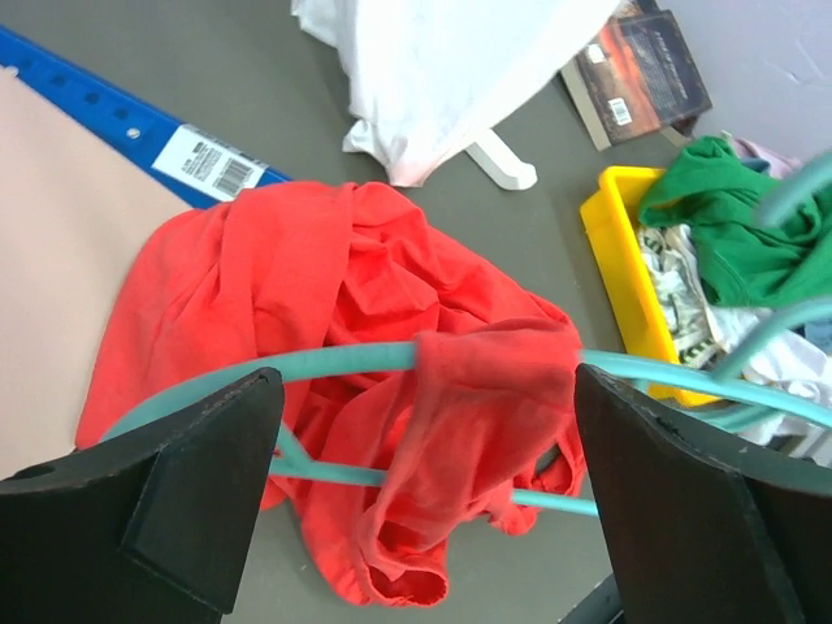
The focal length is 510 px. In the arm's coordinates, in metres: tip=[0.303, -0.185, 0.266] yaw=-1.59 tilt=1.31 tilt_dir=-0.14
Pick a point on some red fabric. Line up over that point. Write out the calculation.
Red fabric: at (302, 265)
Going straight down, the gripper lands at: (424, 378)
Error right in the image ≈ -0.020 m
Error up in the image ≈ 0.109 m
Image right, in the arm's axes = (cos(yaw), sin(yaw)) = (cos(-1.59), sin(-1.59)) = (-0.019, -1.000)
Image up, in the arm's axes = (-sin(yaw), cos(yaw)) = (1.000, -0.019)
Move = error right · image right + error up · image up = -0.020 · (-0.019, -1.000) + 0.109 · (1.000, -0.019) = (0.109, 0.018) m
Goal = tip + move = (0.303, -0.185) + (0.109, 0.018) = (0.412, -0.167) m
Distance to move = √(0.109² + 0.018²) = 0.110 m
Lined up before moving (within 0.02 m)? 0.110 ≥ 0.02, so no
